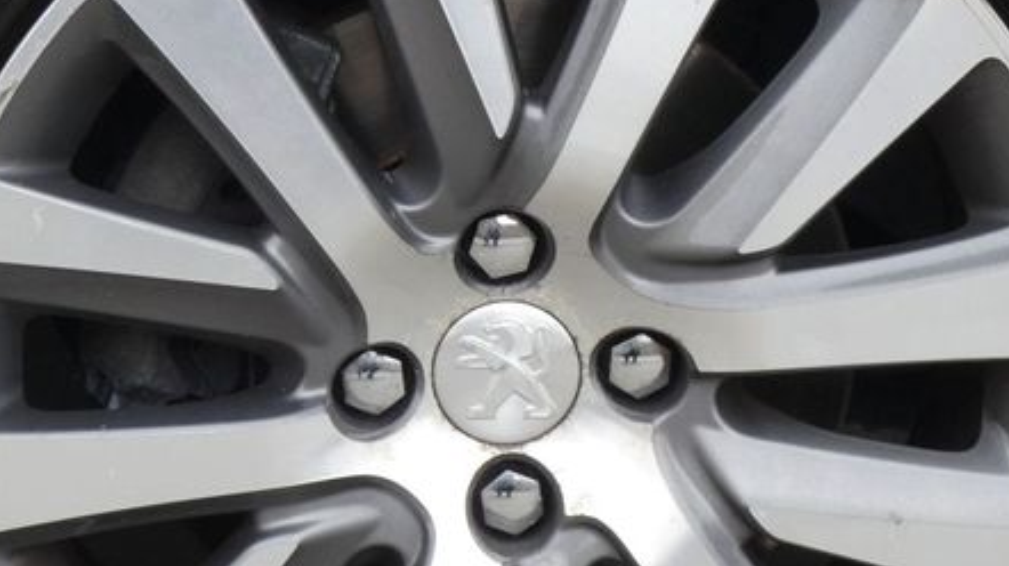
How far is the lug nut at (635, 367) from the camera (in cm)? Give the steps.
Endpoints: (604, 366), (675, 366)
Physical span ≈ 2.9 cm
Span in the image = 675 − 604 = 71 px
Focal length ≈ 3240 px
Distance from the camera = focal length × physical span / span in the image = 3240 × 2.9 / 71 = 132.3 cm
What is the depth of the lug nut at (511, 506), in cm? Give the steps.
Endpoints: (511, 465), (511, 539)
Physical span ≈ 3.0 cm
Span in the image = 539 − 465 = 74 px
Distance from the camera = focal length × physical span / span in the image = 3240 × 3.0 / 74 = 131.4 cm
